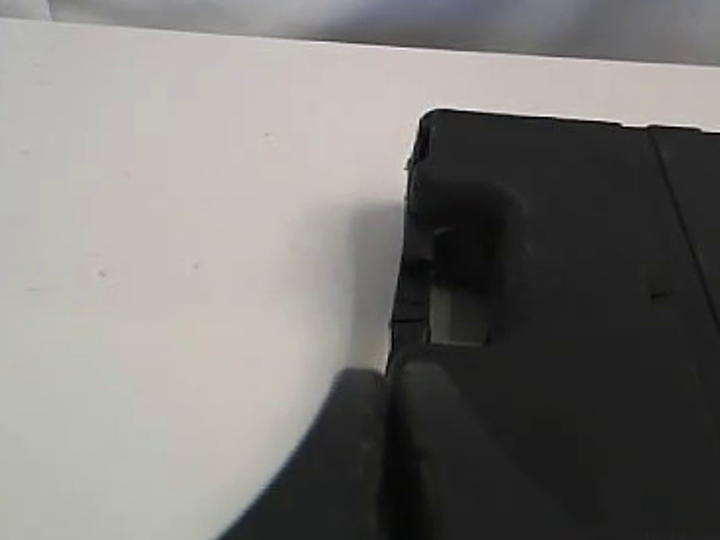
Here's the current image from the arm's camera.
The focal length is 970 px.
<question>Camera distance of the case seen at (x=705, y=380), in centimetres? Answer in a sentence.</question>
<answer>From the lens, the case seen at (x=705, y=380) is about 31.4 centimetres away.</answer>
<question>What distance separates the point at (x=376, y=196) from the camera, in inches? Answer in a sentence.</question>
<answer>Looking through the camera, the point at (x=376, y=196) is about 20.4 inches away.</answer>
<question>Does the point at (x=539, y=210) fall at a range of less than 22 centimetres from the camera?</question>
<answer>no</answer>
